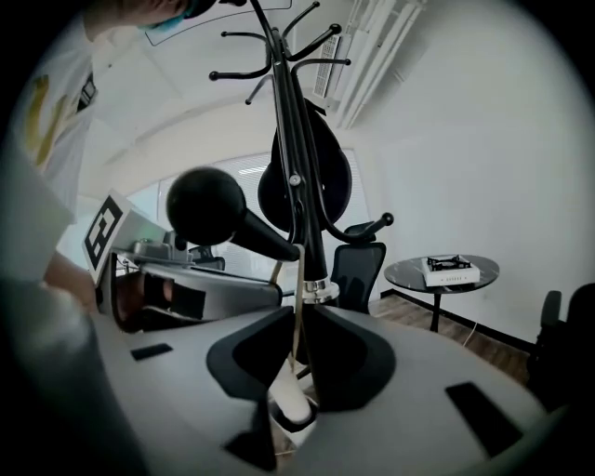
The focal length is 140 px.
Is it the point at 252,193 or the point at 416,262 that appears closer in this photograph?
the point at 416,262

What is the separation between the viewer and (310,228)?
5.76 inches

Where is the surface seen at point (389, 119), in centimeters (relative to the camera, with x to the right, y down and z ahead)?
(115.1, -152.8, 134.1)

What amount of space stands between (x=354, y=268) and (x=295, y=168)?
3.361ft

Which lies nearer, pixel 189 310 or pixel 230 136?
pixel 189 310

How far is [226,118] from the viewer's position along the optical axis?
68.09 inches

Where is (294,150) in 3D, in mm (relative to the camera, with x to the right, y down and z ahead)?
(-8, -97, 145)

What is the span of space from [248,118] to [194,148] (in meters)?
0.982

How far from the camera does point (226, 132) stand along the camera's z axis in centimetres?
173.4

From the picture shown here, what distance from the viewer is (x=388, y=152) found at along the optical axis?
154.5 cm

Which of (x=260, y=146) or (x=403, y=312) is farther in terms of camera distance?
(x=260, y=146)

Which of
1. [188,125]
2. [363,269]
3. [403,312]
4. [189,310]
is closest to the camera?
[189,310]

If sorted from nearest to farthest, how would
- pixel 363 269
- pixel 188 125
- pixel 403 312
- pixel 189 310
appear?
pixel 189 310 → pixel 363 269 → pixel 403 312 → pixel 188 125

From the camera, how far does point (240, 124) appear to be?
174.8 cm

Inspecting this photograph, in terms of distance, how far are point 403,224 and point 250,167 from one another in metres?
2.141

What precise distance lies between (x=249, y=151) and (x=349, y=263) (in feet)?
6.381

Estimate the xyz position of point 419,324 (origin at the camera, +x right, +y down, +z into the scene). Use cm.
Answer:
(123.2, 92.9, 104.9)

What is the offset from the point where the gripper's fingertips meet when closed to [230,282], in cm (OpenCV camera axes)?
(-4.0, -2.2, -2.3)

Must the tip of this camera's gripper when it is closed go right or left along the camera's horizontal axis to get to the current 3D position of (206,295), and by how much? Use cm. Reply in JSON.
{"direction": "left", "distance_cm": 5.3}

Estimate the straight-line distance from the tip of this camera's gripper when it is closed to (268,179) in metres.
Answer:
0.173

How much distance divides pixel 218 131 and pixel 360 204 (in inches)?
96.71

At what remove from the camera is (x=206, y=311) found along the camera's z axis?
7.4 centimetres

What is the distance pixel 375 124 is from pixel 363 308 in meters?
2.375

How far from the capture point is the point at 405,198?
1.430 metres

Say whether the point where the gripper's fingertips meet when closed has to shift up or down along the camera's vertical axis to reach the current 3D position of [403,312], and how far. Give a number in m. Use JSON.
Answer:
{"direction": "down", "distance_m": 0.899}

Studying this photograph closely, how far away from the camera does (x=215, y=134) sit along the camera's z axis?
1722 millimetres

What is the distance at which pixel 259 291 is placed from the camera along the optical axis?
0.297ft
